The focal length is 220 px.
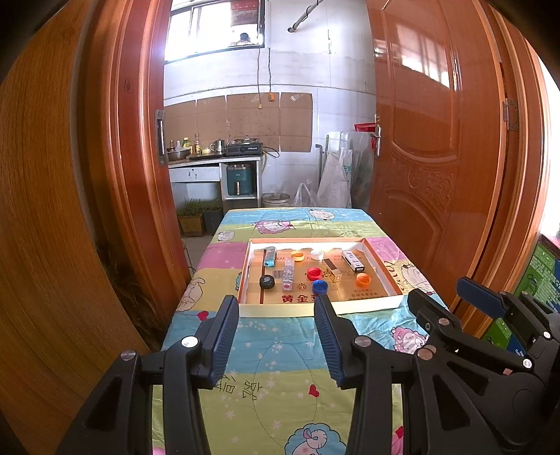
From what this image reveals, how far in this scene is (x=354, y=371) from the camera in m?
0.07

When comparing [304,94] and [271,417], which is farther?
[304,94]

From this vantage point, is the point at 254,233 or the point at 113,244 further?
the point at 254,233

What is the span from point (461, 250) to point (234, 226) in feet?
2.52

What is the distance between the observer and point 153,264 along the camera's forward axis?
0.31m

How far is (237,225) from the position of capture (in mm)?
683

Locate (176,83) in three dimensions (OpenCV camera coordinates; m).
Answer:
(-1.129, -1.792, 1.676)

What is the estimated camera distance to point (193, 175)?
171.5 cm

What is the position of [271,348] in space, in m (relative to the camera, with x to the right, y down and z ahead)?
(-0.010, 0.156, 0.296)

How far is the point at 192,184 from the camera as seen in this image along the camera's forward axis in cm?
202.0

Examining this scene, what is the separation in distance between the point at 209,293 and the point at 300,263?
0.691ft

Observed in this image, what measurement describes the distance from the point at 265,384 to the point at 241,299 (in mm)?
161

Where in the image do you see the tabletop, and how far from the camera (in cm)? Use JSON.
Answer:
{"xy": [280, 392], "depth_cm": 23.2}

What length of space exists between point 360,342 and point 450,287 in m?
0.77

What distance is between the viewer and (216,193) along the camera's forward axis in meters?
2.08

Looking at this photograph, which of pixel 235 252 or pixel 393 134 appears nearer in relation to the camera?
pixel 235 252

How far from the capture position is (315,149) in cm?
210.2

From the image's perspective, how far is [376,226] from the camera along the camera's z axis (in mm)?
684
